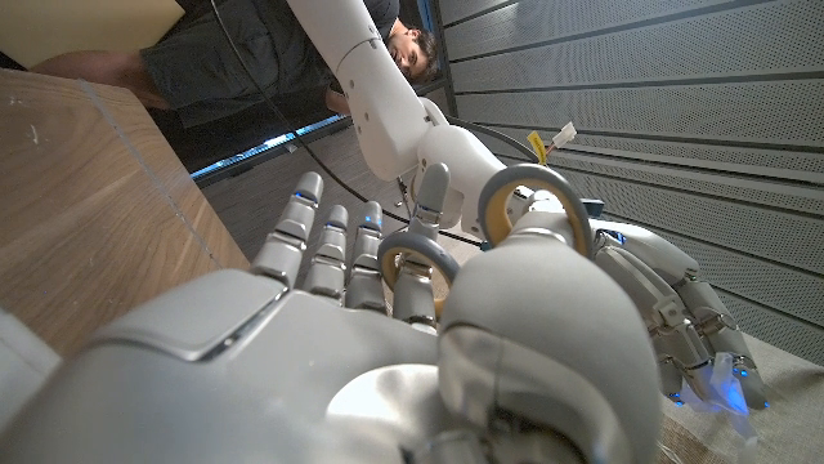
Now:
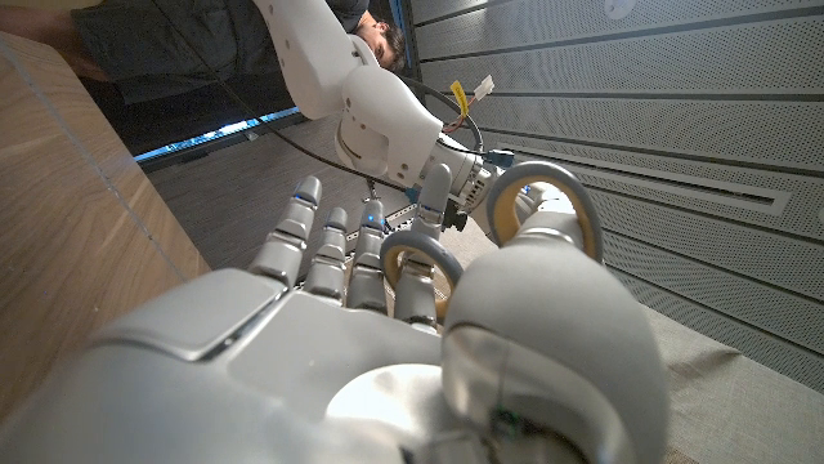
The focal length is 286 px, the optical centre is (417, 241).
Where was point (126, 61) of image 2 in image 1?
[184, 90]
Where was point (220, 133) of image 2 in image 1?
[263, 147]
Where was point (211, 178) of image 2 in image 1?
[257, 190]
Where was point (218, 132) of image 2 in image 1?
[261, 146]
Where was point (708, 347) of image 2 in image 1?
[791, 365]
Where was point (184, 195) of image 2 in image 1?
[234, 207]
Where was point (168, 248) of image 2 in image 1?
[225, 264]
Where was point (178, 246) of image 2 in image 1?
[233, 261]
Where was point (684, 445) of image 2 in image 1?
out of view
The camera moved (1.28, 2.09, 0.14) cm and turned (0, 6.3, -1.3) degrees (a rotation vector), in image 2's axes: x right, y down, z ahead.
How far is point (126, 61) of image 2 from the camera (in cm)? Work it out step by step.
In image 1: (184, 90)
Lens distortion: small, but non-square pixels can throw off triangulation
Depth by eye ~ 98.9 cm
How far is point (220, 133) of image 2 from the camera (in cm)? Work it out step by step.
In image 1: (263, 147)
Lens distortion: small
Without the rotation = (263, 147) rotated by (0, -6.3, 1.3) degrees = (222, 136)
Disparity in y = 136 - 133 = 3 px, too small to triangulate
Depth by eye ~ 163.4 cm
